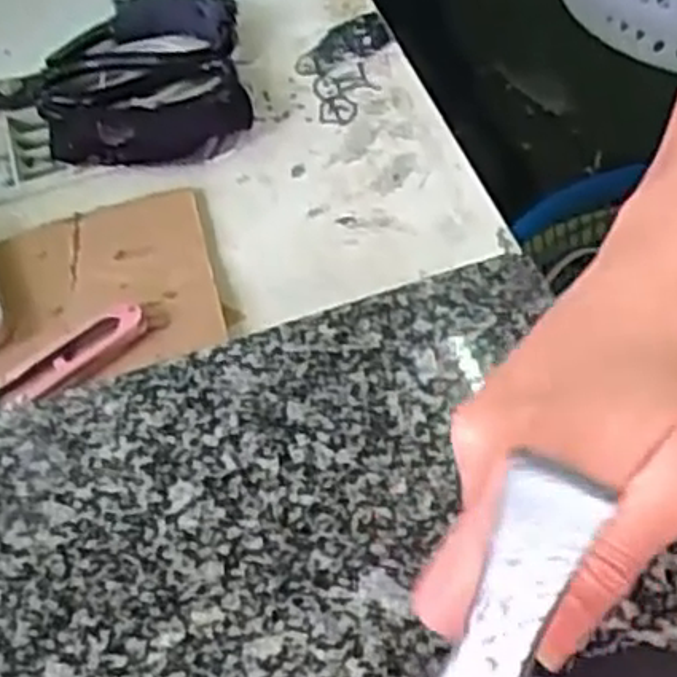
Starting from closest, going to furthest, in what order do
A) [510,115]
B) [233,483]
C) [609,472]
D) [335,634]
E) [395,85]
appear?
[609,472]
[335,634]
[233,483]
[395,85]
[510,115]

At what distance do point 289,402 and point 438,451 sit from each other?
0.061m

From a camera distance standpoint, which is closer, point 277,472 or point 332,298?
point 277,472

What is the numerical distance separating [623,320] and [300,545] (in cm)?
14.2

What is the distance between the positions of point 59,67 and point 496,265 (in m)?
0.273

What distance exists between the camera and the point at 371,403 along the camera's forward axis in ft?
1.250

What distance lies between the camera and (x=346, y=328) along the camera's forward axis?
0.404 m

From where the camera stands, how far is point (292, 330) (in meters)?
0.405

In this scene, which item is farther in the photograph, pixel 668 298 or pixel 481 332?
pixel 481 332

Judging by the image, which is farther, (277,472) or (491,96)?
(491,96)

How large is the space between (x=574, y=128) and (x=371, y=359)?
1303mm

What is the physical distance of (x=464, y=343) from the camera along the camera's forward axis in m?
0.393

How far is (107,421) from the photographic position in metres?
0.387

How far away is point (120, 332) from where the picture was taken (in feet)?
1.392

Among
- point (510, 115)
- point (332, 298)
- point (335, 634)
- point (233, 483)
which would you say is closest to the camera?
point (335, 634)

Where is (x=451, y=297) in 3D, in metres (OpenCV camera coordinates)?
(0.045, -0.017, 0.407)

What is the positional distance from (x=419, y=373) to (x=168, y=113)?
202 millimetres

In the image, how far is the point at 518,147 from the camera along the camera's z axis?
60.98 inches

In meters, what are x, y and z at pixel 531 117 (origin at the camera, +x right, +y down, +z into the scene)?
(0.308, -0.354, 1.630)

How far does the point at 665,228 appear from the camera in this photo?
0.915 feet

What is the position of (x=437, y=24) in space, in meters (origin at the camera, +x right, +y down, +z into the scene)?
(0.144, -0.458, 1.489)

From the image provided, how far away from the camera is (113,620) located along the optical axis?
1.108 feet

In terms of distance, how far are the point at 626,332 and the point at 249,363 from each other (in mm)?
174
